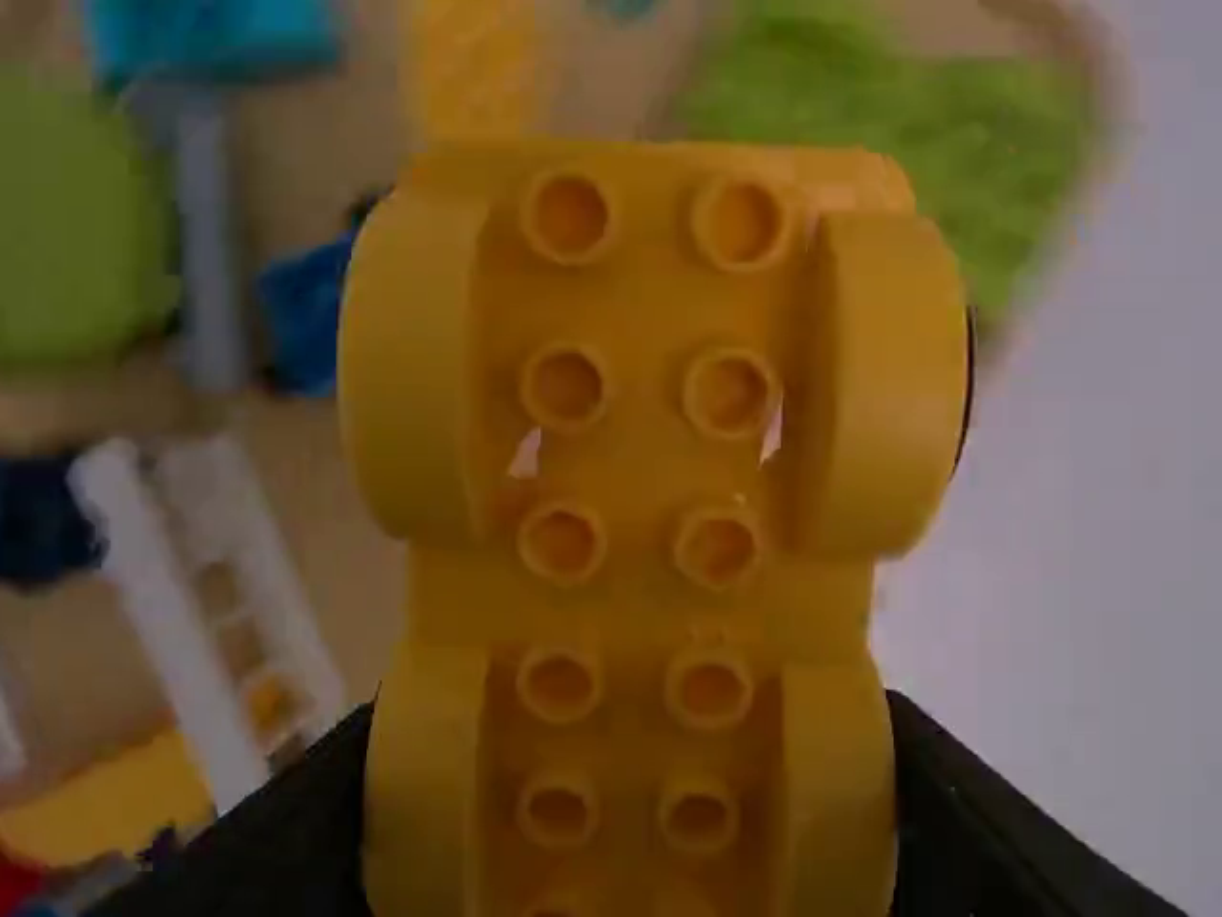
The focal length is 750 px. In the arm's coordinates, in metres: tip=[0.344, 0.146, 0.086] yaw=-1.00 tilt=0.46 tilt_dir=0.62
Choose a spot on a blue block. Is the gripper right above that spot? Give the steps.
Blue block: pixel (188, 39)
Where the gripper would land: (631, 736)
Gap right in the image ≈ -0.109 m
Gap up in the image ≈ 0.140 m
Image right, in the arm's axes = (cos(yaw), sin(yaw)) = (cos(-1.00), sin(-1.00)) = (0.540, -0.841)
Image up, in the arm's axes = (-sin(yaw), cos(yaw)) = (0.841, 0.540)
Move = gap right × image right + gap up × image up = -0.109 × (0.540, -0.841) + 0.140 × (0.841, 0.540) = (0.059, 0.167) m
Goal = tip + move = (0.344, 0.146) + (0.059, 0.167) = (0.403, 0.313) m
Distance to move = √(0.059² + 0.167²) = 0.177 m
Lined up (within 0.02 m)? 0.177 ≥ 0.02, so no
